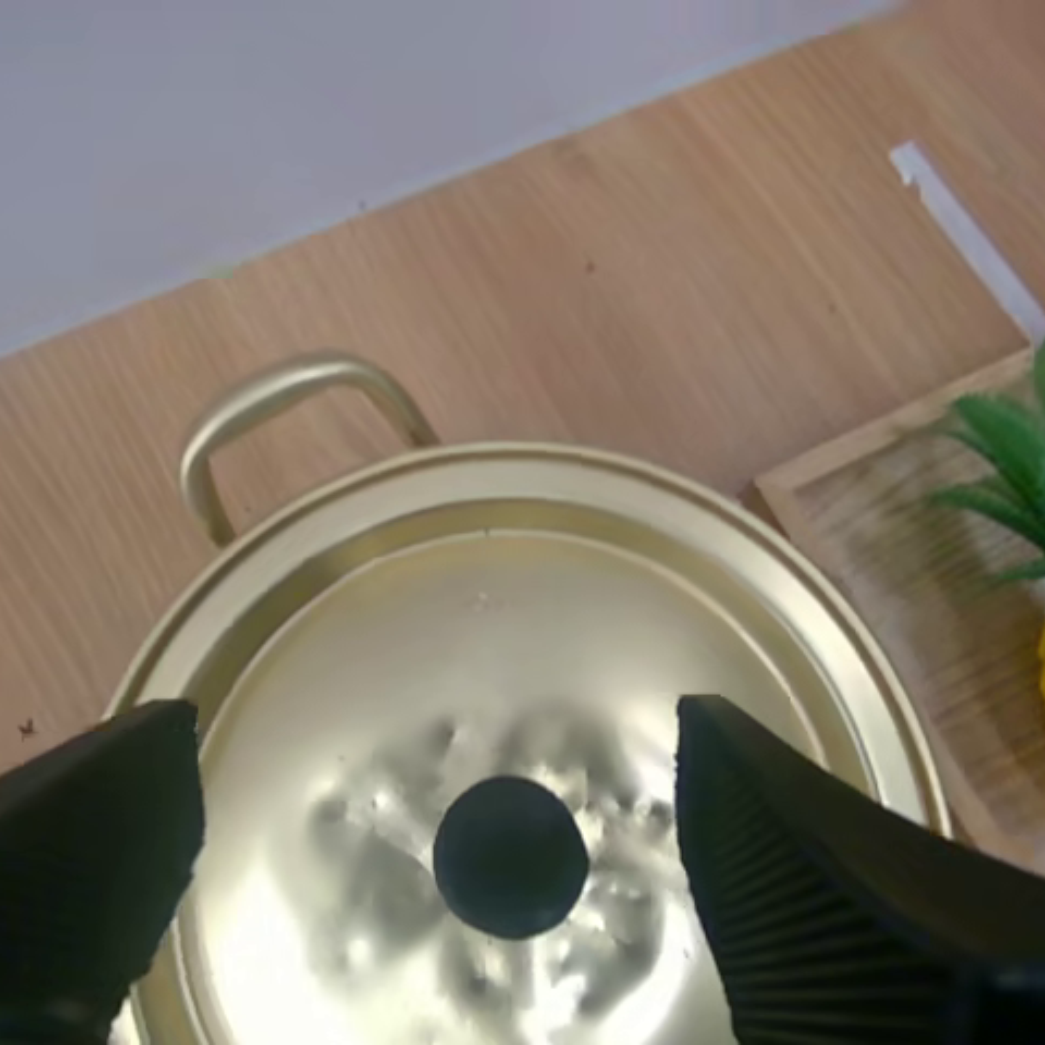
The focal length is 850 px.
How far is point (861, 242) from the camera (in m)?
0.30
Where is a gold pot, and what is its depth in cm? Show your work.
Position in the image: (460, 615)
Edge pixels: (116, 698), (904, 698)
Apparent size = 904 - 116 = 788 px
Actual size ~ 16.0 cm
Depth = focal length * actual size / apparent size = 850 * 16.0 / 788 = 17.3 cm
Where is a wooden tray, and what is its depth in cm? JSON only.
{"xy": [911, 560], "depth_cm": 25.2}
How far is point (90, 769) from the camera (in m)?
0.09
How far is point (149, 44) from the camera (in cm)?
20.2
